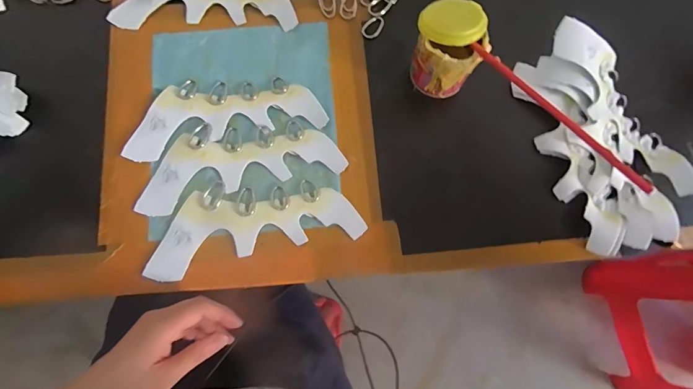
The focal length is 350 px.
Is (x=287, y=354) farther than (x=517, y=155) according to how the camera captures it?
Yes

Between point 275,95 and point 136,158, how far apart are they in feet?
0.54

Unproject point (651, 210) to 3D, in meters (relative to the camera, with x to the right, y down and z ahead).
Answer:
(0.314, 0.016, 0.365)

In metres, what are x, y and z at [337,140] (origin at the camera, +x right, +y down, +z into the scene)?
(-0.010, -0.060, 0.396)

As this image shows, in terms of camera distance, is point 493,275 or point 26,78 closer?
point 26,78

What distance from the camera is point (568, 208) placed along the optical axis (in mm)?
382

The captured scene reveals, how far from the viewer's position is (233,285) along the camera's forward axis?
0.36 metres

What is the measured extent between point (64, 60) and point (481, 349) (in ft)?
3.75

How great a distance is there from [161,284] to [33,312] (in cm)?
104.2

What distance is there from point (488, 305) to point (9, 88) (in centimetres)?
114.5

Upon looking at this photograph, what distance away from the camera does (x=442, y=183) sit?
1.374 feet

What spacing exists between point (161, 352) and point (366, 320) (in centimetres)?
71.8

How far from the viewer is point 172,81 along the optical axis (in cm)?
40.8

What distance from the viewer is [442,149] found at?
421mm

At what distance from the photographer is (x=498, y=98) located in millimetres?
422

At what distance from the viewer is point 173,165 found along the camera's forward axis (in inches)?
15.06

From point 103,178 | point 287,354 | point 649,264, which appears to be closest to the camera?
point 103,178

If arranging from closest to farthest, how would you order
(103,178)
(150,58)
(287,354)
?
1. (103,178)
2. (150,58)
3. (287,354)

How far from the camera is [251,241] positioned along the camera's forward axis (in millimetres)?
368

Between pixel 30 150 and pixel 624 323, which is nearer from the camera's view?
pixel 30 150

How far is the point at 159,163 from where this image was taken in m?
0.38

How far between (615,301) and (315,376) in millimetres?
963

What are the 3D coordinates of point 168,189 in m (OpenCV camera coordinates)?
(-0.191, -0.006, 0.379)
